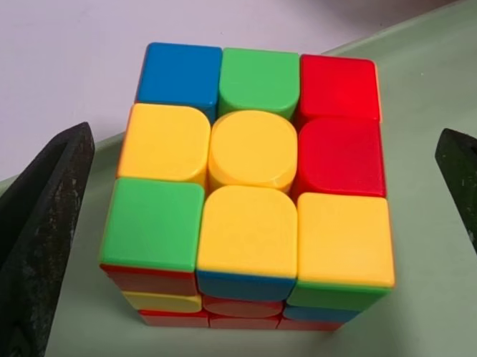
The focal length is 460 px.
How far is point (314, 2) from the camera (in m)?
0.21
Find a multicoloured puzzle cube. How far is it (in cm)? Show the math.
Position in the image: (246, 242)
Opposite edges: (116, 182), (385, 194)
Size in pixels = √((385 − 116)² + (194 − 182)²) = 269 px
True size ≈ 5.5 cm
Depth = focal length × true size ÷ size in pixels = 460 × 5.5 ÷ 269 = 9.4 cm
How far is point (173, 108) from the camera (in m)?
0.10
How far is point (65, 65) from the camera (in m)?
0.19
